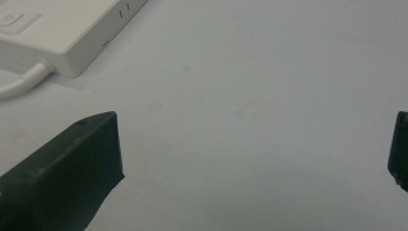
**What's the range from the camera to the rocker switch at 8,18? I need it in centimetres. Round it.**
Around 22cm.

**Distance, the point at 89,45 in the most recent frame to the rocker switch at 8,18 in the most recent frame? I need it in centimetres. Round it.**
Estimated: 6cm.

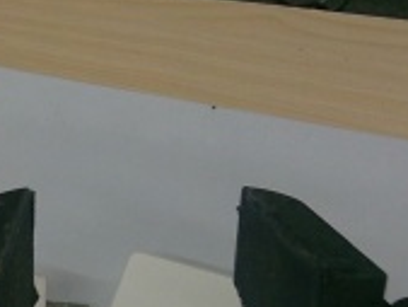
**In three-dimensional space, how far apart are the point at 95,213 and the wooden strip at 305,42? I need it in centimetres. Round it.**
About 16cm.

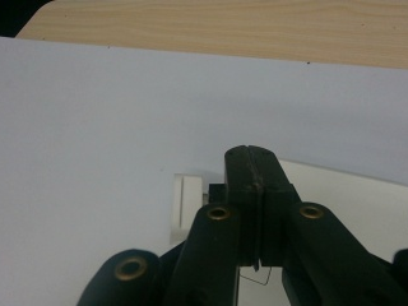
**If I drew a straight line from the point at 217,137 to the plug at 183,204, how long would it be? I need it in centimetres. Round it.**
Close to 7cm.

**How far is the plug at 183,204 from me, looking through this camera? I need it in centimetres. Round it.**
Its depth is about 14cm.

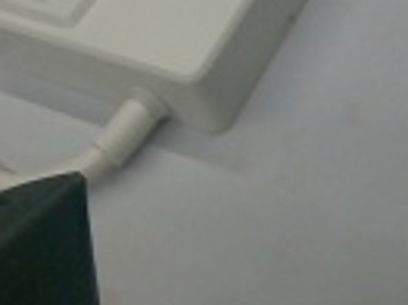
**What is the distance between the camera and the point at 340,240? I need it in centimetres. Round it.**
It's roughly 16cm from the lens.

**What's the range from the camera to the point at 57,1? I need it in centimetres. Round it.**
About 20cm.

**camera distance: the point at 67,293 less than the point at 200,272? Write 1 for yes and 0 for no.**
1

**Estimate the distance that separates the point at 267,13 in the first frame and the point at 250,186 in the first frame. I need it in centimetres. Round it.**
Roughly 18cm.

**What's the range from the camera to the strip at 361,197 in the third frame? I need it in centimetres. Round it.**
Roughly 13cm from the viewpoint.

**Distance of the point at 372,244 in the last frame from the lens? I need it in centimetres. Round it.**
It's about 16cm away.

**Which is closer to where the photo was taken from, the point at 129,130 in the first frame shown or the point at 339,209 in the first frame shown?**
The point at 339,209 in the first frame shown is the nearer one.

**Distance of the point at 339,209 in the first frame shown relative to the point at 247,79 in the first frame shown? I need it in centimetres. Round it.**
Roughly 11cm.

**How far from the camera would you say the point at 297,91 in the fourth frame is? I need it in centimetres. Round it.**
19cm or so.

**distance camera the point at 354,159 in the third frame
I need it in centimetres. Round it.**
Estimated at 16cm.

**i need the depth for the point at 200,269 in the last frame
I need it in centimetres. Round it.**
Roughly 17cm from the viewpoint.

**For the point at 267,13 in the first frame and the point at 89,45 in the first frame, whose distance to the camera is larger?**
the point at 267,13 in the first frame

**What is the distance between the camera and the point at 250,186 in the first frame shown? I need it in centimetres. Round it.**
The depth is 16cm.

